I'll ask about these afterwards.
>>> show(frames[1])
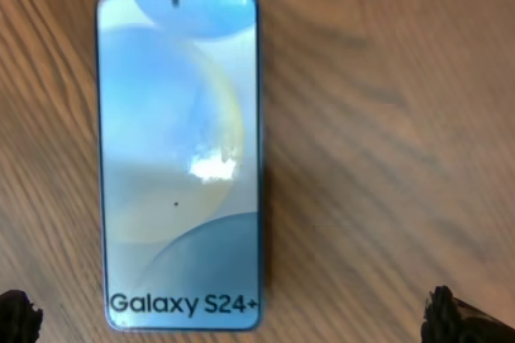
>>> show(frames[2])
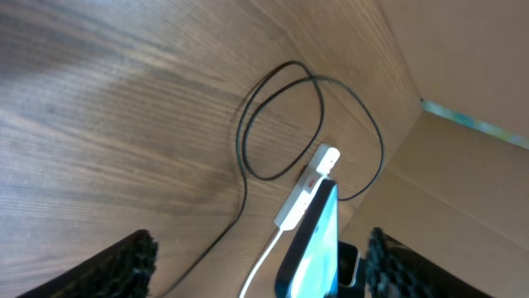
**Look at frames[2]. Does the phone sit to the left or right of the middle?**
right

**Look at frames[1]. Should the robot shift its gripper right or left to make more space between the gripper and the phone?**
right

